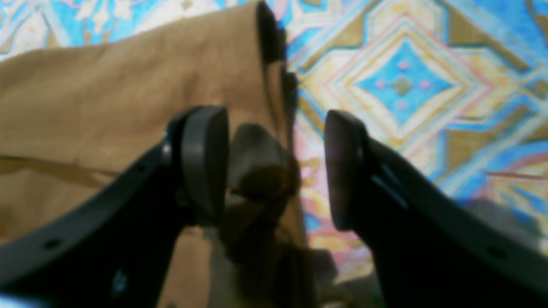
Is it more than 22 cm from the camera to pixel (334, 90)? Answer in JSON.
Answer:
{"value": false}
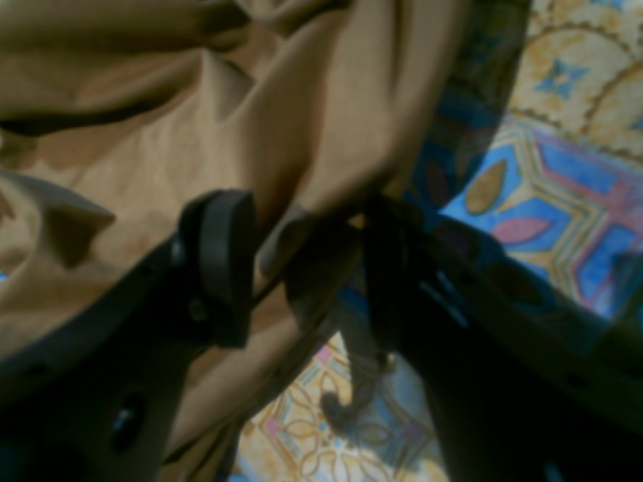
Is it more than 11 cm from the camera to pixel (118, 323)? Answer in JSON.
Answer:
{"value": false}
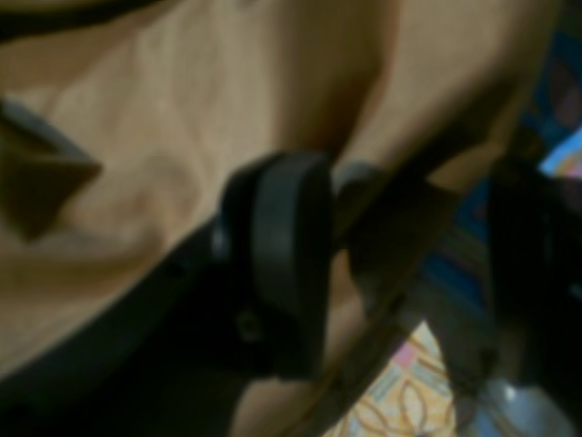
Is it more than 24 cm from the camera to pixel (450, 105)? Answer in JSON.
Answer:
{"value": false}
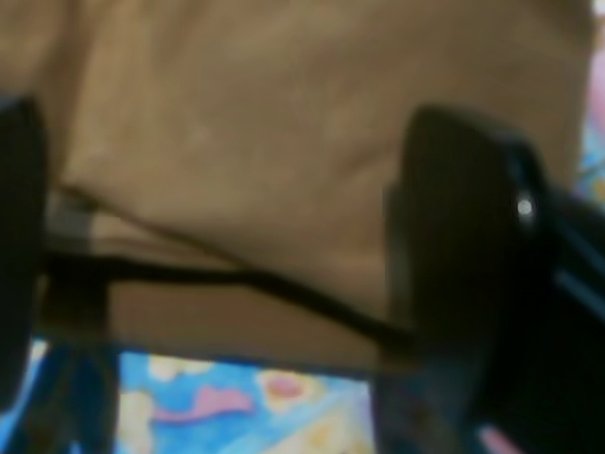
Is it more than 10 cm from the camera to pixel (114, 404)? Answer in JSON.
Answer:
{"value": true}
